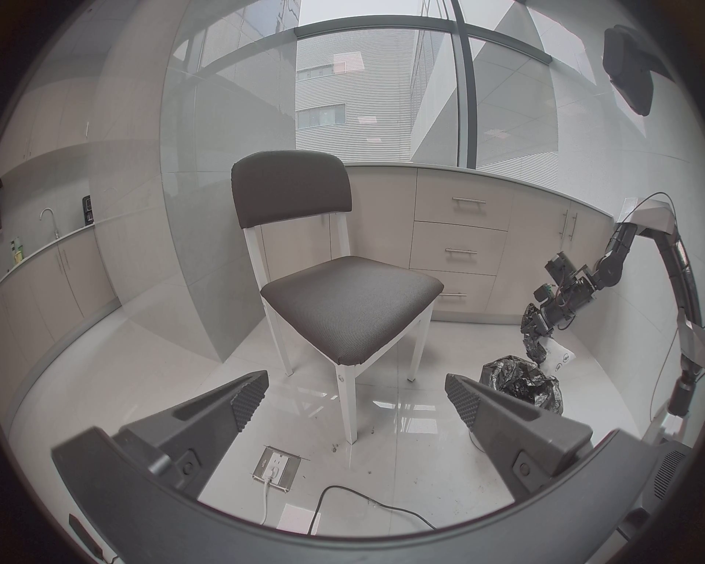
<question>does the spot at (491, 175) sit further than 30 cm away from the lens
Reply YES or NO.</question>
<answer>YES</answer>
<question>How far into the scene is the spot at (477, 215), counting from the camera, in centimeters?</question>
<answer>70.8 cm</answer>
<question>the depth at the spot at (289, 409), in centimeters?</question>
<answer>58.5 cm</answer>
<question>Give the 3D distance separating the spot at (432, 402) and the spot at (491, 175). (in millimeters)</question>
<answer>931 mm</answer>
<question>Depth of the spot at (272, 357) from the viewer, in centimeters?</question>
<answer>81.5 cm</answer>
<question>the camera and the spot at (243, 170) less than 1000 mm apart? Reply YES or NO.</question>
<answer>YES</answer>
